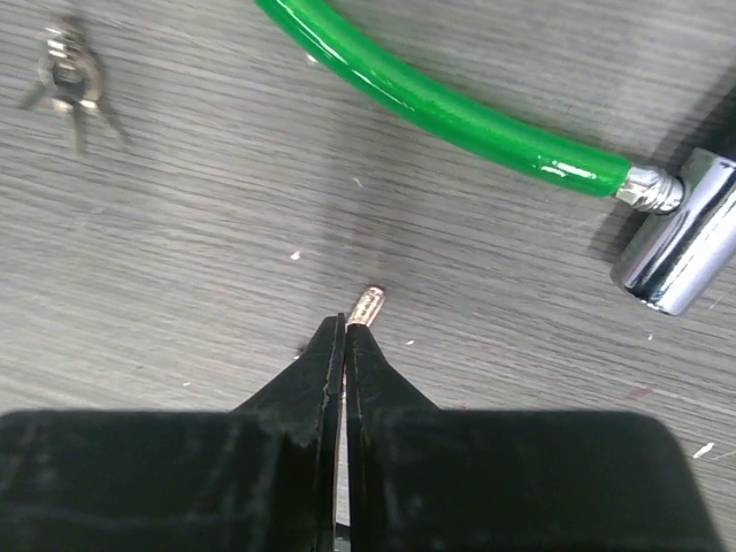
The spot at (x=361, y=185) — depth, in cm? 15.1 cm, roughly.
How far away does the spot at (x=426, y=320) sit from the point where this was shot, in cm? Looks like 17.0 cm.
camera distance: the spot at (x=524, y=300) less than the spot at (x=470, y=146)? no
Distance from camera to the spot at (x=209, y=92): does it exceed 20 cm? no
